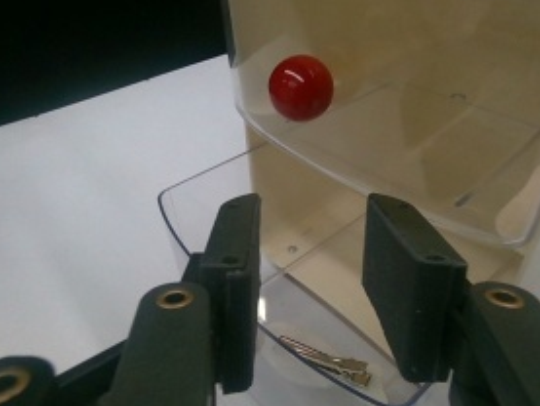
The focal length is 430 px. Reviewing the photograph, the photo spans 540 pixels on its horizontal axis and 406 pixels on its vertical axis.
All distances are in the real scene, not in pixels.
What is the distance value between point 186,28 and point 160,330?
52.6 cm

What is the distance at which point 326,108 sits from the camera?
0.11 metres

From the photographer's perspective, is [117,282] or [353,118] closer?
[353,118]

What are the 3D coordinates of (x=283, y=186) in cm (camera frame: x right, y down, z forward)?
(0.7, -0.9, 21.9)

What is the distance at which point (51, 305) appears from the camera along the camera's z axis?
0.24 meters

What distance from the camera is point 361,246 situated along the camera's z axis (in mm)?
234

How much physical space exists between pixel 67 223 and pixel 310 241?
17.4 centimetres

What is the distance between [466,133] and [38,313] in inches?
9.11

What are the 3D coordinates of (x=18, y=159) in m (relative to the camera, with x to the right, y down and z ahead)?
(-0.221, -0.039, 0.368)

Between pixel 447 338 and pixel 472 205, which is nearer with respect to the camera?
pixel 447 338

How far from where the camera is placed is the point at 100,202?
0.31 m

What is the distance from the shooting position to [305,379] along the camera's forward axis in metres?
0.12

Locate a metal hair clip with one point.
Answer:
[324, 358]

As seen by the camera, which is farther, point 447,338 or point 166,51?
point 166,51

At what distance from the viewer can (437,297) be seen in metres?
0.07

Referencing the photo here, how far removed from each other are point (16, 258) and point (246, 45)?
0.708 ft

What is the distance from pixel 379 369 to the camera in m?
0.19

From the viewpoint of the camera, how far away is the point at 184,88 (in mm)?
472
